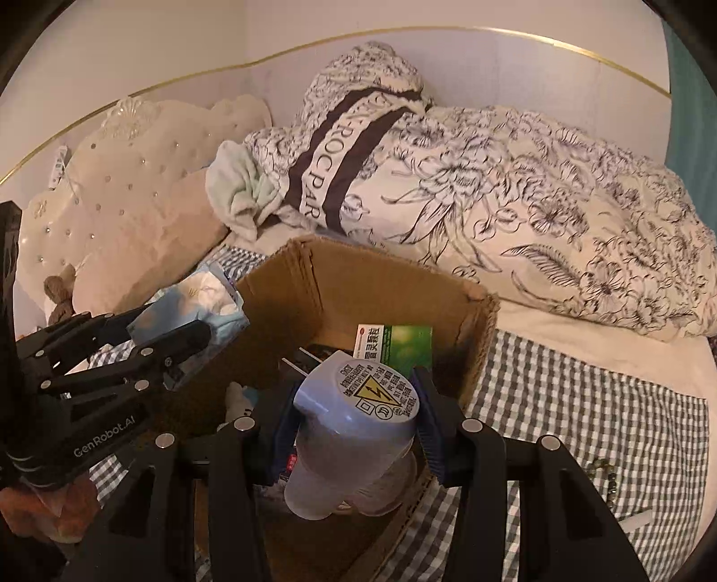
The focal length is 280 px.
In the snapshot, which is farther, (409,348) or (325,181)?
(325,181)

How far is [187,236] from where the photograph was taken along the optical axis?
1.740 ft

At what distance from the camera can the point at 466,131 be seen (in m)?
0.439

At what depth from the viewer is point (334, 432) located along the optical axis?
0.084 meters

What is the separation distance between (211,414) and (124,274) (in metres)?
0.384

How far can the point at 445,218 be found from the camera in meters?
0.377

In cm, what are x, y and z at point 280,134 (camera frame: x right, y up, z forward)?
(-17.7, 37.7, 53.0)

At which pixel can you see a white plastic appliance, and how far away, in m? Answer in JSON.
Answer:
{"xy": [354, 430], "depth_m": 0.083}

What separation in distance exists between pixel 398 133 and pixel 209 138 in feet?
3.816

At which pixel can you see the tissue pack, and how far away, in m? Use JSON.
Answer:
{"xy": [197, 305], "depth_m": 0.150}

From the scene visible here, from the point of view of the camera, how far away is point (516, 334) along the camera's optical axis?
354mm

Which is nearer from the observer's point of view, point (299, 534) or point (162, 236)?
point (299, 534)

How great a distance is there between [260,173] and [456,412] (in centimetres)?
70.6

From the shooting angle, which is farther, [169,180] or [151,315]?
[169,180]

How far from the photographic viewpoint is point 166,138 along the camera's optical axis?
2.869 ft

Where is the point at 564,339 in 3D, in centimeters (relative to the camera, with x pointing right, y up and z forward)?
(31.4, -5.8, 33.3)

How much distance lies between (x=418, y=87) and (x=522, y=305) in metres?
0.696

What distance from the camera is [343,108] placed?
0.429 meters

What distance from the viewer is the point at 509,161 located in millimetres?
368
